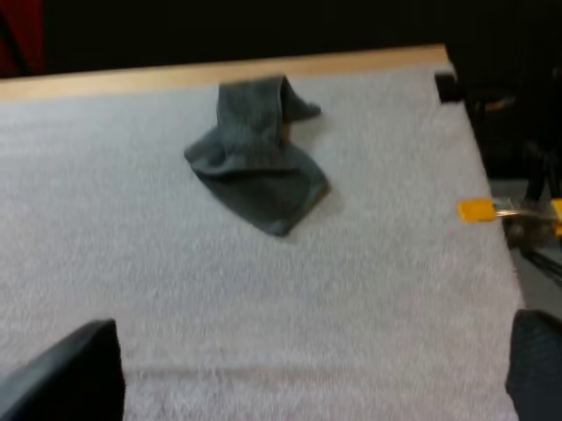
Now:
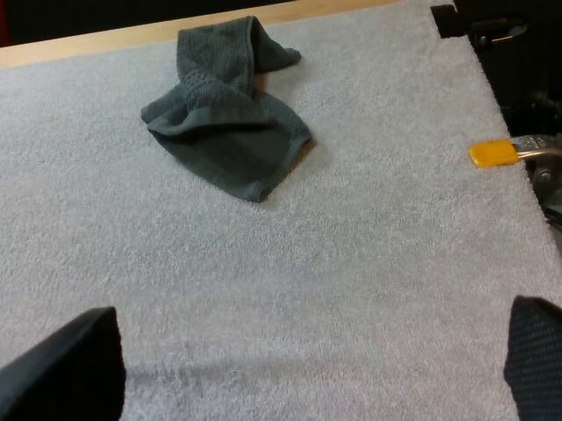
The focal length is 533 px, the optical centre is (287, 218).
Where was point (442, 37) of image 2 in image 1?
[441, 102]
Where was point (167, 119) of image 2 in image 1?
[207, 160]
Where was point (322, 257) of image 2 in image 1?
[333, 287]
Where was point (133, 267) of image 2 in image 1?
[176, 284]
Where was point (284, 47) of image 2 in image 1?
[307, 103]
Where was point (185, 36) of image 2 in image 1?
[225, 90]
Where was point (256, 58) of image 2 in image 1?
[284, 112]
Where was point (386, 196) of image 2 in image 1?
[387, 240]
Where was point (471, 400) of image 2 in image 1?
[444, 407]
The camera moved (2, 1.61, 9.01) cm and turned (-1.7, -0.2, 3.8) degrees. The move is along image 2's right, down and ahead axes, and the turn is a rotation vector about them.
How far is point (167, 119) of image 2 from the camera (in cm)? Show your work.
In image 1: (207, 160)
Lens distortion: small
With the camera's turn undone = (207, 160) rotated by (1.7, 0.2, -3.8) degrees = (204, 149)
Disparity in x = 204 - 167 = 37 px
Pixels from centre = 204 - 287 = -83 px
Depth = (focal length * move right - pixels from centre * move ahead) / disparity = (533 * 2 - (-83) * 9.01) / 37 = (1066 - (-747.83)) / 37 = 1813.83 / 37 = 49.0 cm
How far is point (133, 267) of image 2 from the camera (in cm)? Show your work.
In image 1: (176, 284)
Lens distortion: small
With the camera's turn undone = (176, 284) rotated by (1.7, 0.2, -3.8) degrees = (182, 275)
Disparity in x = 182 - 133 = 49 px
Pixels from centre = 182 - 287 = -105 px
Depth = (focal length * move right - pixels from centre * move ahead) / disparity = (533 * 2 - (-105) * 9.01) / 49 = (1066 - (-946.05)) / 49 = 2012.05 / 49 = 41.1 cm
